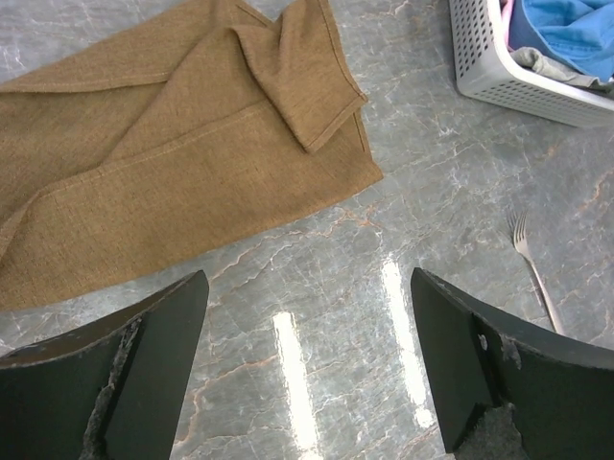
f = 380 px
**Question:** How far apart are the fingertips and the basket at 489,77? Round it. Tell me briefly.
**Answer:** roughly 42 cm

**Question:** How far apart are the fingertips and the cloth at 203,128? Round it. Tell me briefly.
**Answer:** roughly 27 cm

